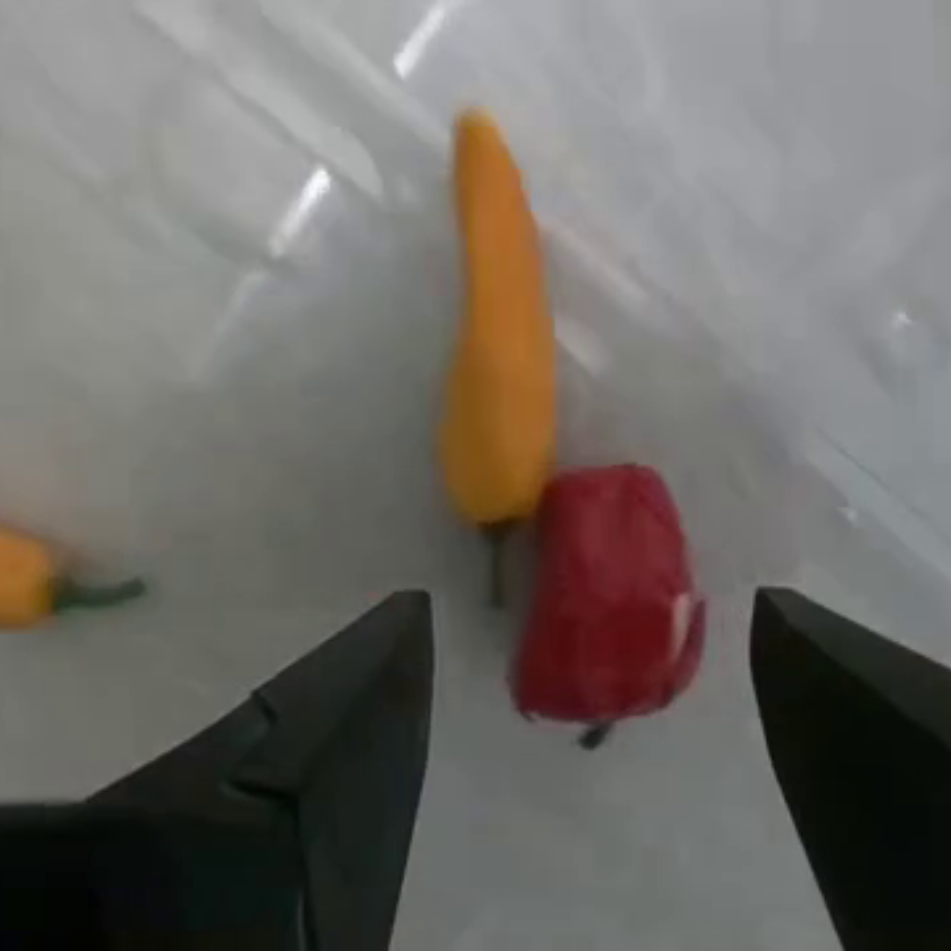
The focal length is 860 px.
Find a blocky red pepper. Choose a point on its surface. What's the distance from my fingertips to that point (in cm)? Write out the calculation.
Where the fingertips would meet: pixel (592, 625), depth ≈ 10.9 cm
Blocky red pepper: pixel (606, 593), depth ≈ 11.4 cm
Ahead = object depth - fingertip depth = 11.4 - 10.9 = 0.5 cm
Right of the fingertips ≈ 0.2 cm
Down from the fingertips ≈ -0.3 cm
Distance = √(ahead² + right² + down²) = √(0.5² + 0.2² + (-0.3)²) = 0.6 cm
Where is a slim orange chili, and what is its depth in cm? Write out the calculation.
Location: (497, 323)
Opposite edges: (491, 547), (511, 154)
Apparent size = √((511 - 491)² + (547 - 154)²) = 394 px
Real size ≈ 5.4 cm
Distance = focal length · real size / apparent size = 860 · 5.4 / 394 = 11.8 cm
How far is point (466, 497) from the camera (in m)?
0.116
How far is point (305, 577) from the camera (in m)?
0.129
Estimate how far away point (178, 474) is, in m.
0.125
